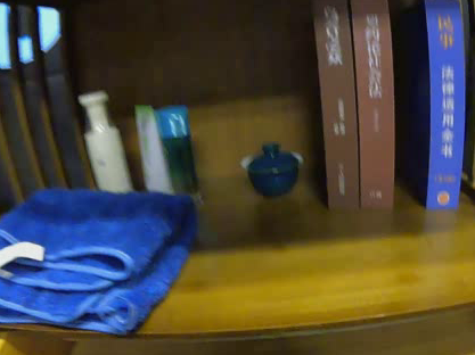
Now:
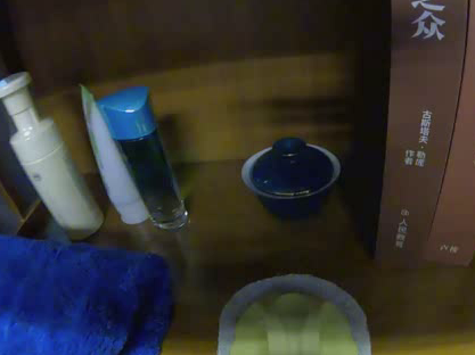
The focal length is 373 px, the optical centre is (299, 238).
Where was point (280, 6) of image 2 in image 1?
[261, 65]
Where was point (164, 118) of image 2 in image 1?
[190, 136]
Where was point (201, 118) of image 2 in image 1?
[211, 143]
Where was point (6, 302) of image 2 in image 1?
[84, 215]
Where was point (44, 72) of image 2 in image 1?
hidden
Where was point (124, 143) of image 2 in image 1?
[166, 140]
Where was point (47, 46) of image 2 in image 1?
[102, 85]
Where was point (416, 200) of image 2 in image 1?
[346, 157]
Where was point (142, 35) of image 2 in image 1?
[173, 83]
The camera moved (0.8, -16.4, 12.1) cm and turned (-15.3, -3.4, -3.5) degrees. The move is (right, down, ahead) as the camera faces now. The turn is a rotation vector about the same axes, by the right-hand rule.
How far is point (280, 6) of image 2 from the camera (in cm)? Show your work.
Match in image 1: (261, 65)
Lens distortion: too large to triangulate
Depth ≈ 25.5 cm
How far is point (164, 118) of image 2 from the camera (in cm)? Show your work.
Match in image 1: (190, 136)
Lens distortion: too large to triangulate
Depth ≈ 34.6 cm
